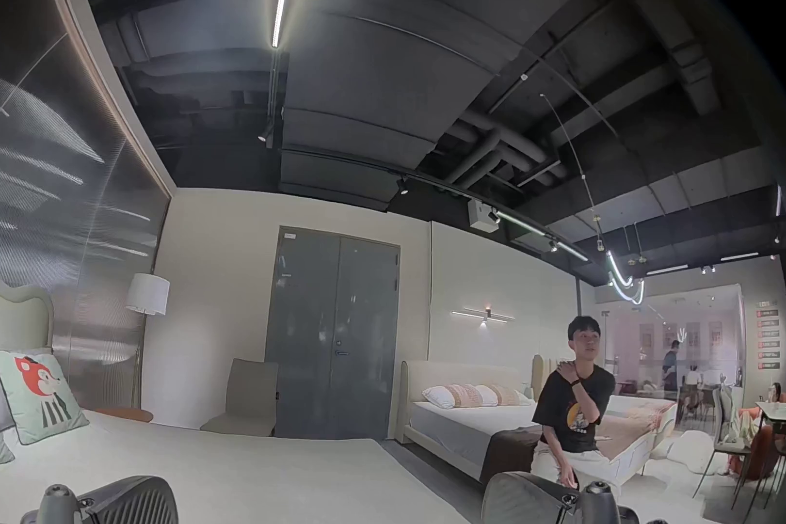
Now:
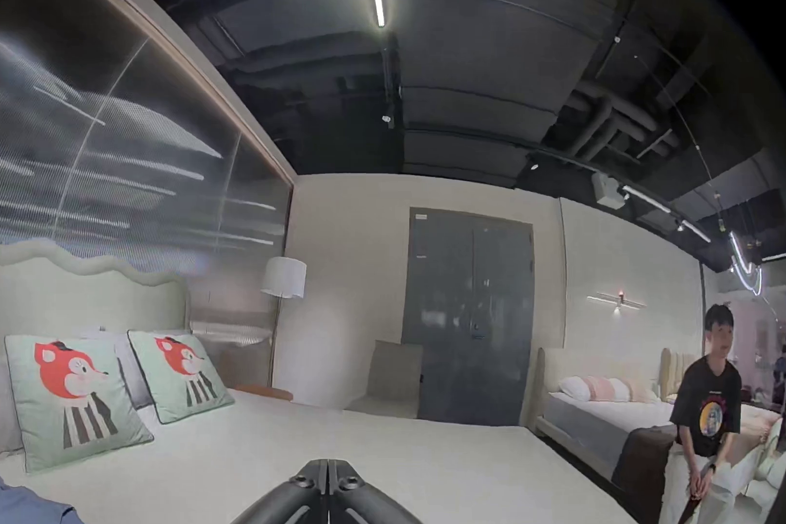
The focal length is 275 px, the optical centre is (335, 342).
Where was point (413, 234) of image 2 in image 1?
[280, 253]
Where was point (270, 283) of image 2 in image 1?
[134, 300]
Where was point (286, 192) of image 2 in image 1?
[163, 203]
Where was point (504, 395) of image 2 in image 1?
[371, 406]
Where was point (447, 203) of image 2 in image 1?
[317, 224]
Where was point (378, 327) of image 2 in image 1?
[242, 345]
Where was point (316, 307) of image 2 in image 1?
[181, 324]
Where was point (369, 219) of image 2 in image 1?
[239, 237]
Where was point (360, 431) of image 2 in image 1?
[200, 449]
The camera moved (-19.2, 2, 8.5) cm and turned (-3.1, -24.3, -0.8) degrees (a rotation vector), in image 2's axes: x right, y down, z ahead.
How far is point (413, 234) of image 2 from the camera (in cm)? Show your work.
In image 1: (280, 253)
Lens distortion: too large to triangulate
Depth ≈ 272.5 cm
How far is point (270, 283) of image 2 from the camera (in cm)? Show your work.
In image 1: (134, 300)
Lens distortion: too large to triangulate
Depth ≈ 222.0 cm
